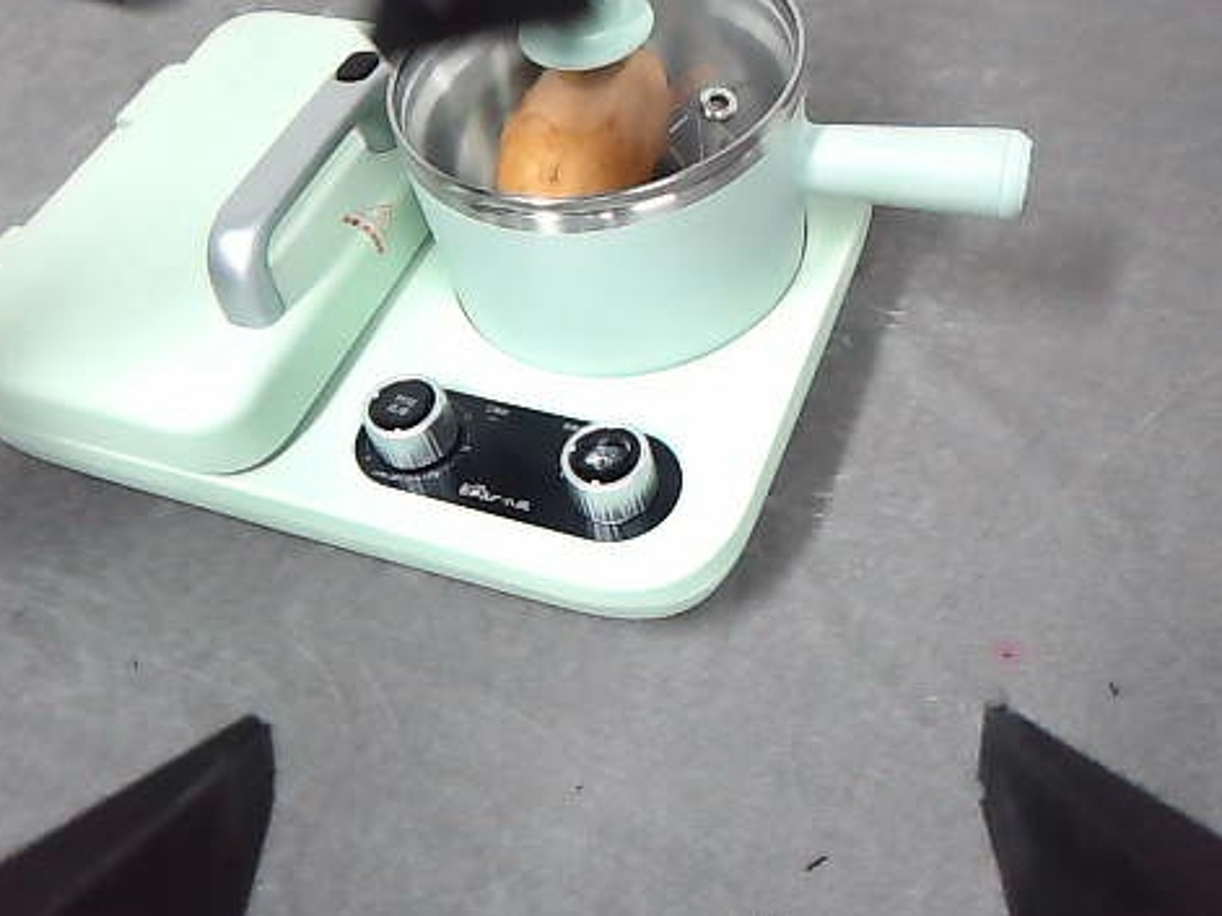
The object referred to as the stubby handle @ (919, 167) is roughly 0.08 meters long.
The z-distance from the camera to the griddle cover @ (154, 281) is 0.49 meters.
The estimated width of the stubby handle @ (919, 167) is 0.03 meters.
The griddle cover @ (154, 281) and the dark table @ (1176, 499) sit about 0.42 meters from each other.
